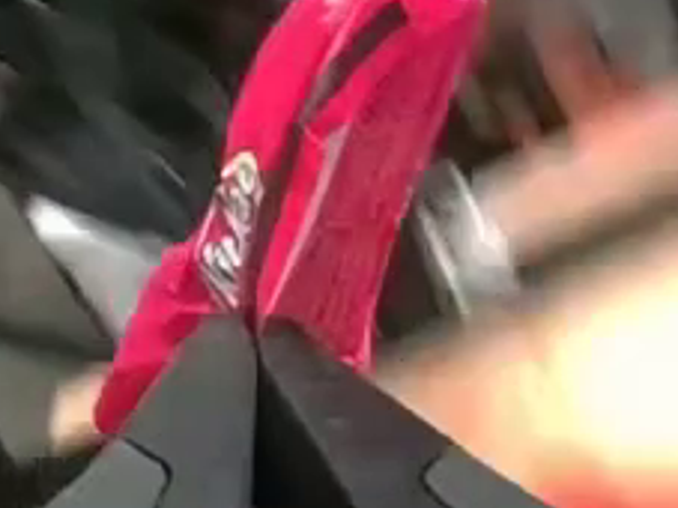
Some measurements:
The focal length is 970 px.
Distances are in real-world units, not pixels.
<question>How long would a straight line from the point at 595,354 to the point at 401,67 be?</question>
<answer>58.1 cm</answer>
<question>In this image, is the point at 64,261 over 100 cm away from the camera? Yes or no?</question>
<answer>yes</answer>
<question>Verify: the point at 536,237 has smaller depth from the camera than the point at 500,422. Yes or no?</question>
<answer>no</answer>
<question>Need depth of the point at 670,168 from the camera.</question>
<answer>79.3 cm</answer>
<question>How far from the camera would you say the point at 401,67 is?</question>
<answer>11.3 cm</answer>
<question>So how far is the point at 670,168 from the point at 536,237?</question>
<answer>11.2 cm</answer>
<question>From this vantage point, how far off is the point at 264,273?</question>
<answer>11.3 cm</answer>
